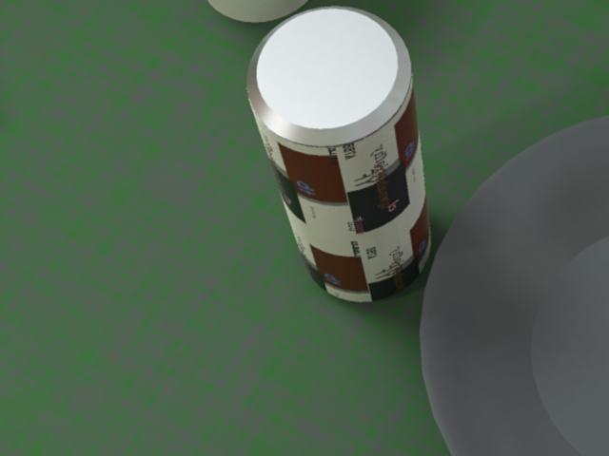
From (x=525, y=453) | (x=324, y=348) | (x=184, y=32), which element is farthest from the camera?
(x=184, y=32)

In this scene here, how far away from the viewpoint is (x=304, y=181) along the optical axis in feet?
1.373

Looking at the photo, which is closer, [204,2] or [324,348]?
[324,348]

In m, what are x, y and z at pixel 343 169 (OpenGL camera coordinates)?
(0.013, 0.019, -0.406)

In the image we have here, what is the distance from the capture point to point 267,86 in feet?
1.313

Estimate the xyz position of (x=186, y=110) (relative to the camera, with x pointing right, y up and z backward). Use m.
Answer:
(-0.052, 0.052, -0.561)

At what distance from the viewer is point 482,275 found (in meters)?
0.490

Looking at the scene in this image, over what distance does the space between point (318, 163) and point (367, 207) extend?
0.036 meters

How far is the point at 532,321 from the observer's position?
0.491 m

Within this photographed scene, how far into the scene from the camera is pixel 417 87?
550mm

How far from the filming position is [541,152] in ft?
1.644

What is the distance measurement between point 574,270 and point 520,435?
7.3cm

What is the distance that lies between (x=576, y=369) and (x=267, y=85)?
17.1cm

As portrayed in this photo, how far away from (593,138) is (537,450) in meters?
0.127

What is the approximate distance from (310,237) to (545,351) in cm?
10.3

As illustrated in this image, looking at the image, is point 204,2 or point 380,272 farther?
point 204,2

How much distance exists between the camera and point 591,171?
1.651 feet

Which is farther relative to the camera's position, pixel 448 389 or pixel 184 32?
pixel 184 32

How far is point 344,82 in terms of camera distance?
397mm

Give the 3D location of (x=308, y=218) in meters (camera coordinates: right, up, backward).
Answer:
(0.002, 0.004, -0.446)

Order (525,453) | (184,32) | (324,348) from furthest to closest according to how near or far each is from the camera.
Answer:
(184,32) > (324,348) > (525,453)

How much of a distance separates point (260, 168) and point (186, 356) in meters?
0.089

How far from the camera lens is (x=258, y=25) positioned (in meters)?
0.576
